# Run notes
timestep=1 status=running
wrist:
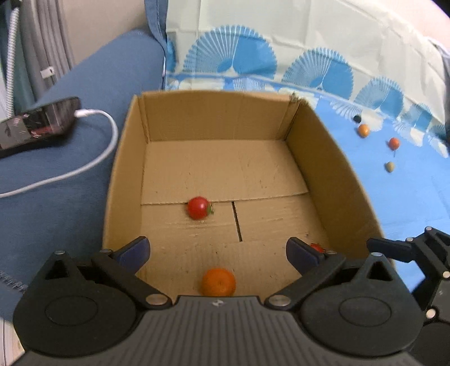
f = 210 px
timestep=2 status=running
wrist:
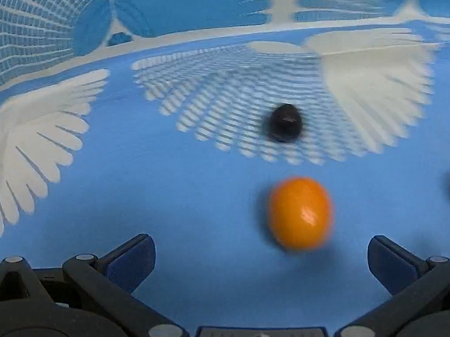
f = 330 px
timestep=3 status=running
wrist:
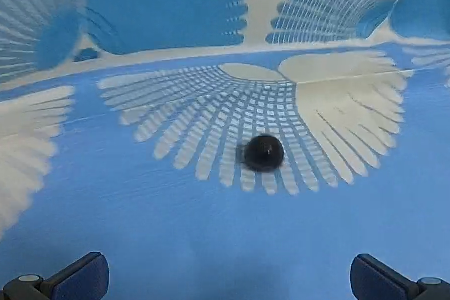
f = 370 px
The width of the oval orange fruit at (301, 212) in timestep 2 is 3.5 cm.
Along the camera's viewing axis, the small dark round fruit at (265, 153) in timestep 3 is 24.5 cm out.
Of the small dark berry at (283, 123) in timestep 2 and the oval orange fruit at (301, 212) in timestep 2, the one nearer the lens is the oval orange fruit.
